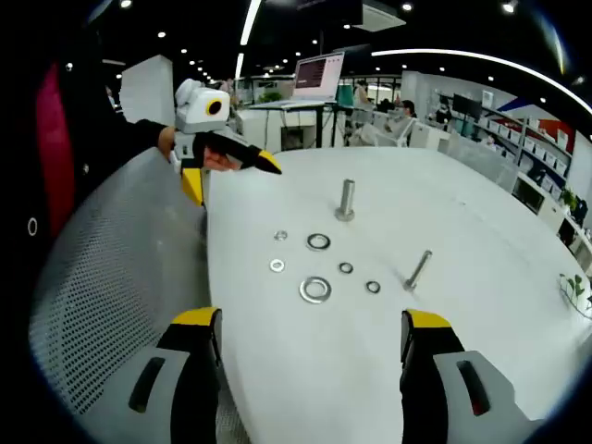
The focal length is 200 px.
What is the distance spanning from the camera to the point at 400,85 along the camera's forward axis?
3896mm

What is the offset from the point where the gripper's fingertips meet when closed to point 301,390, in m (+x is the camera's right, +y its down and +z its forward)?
(-0.006, 0.079, -0.001)

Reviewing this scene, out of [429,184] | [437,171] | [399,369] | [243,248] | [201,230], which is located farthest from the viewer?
[437,171]

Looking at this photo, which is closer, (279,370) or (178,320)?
(178,320)

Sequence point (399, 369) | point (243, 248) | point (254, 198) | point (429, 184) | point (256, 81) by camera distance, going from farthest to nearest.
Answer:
point (256, 81) > point (429, 184) > point (254, 198) > point (243, 248) > point (399, 369)

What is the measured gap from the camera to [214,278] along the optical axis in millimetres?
221

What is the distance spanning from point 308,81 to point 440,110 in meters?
4.68

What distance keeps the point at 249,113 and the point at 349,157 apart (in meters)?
2.15

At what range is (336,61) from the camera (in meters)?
0.61

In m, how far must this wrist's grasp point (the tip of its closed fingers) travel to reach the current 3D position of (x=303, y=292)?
0.09

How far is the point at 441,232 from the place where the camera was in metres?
0.30

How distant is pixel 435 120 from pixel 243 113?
4.35 m

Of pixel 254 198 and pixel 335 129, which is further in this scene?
pixel 335 129

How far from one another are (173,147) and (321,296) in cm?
28.5

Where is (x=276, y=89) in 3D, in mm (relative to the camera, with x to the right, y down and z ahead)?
(-623, -3171, 3720)

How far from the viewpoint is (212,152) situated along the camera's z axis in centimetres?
28.6

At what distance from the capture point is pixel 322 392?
0.12m

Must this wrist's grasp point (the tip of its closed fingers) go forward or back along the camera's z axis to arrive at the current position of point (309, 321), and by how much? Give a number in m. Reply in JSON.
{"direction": "forward", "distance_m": 0.057}

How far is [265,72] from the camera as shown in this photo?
3.96 m

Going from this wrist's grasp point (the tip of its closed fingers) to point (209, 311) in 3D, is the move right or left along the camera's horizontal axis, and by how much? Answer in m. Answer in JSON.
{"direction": "left", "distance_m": 0.049}

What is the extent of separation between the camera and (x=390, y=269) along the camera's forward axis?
0.775 feet

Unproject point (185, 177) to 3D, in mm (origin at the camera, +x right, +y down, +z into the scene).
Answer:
(-135, -57, 193)

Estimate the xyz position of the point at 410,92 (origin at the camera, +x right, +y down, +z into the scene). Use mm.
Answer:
(2870, -3598, 3767)

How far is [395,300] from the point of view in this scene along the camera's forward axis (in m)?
0.20

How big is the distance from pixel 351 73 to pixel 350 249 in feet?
19.44

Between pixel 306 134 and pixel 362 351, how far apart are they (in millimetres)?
2400

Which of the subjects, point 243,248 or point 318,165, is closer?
point 243,248
